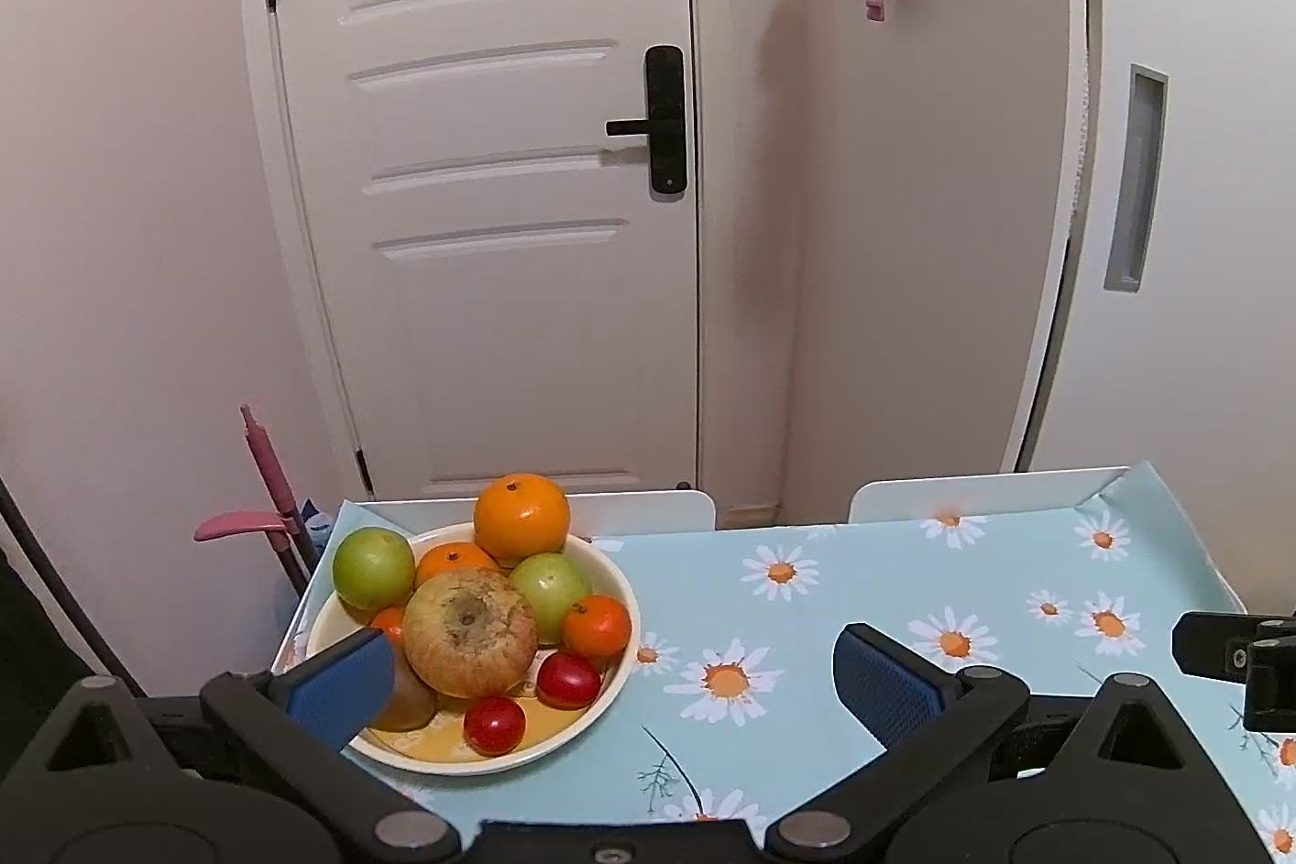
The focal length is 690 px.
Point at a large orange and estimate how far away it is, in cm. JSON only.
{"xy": [522, 514], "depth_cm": 40.9}
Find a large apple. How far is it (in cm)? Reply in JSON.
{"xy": [375, 560], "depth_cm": 38.4}
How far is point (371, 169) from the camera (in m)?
1.125
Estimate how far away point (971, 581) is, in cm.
43.5
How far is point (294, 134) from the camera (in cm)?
107.0
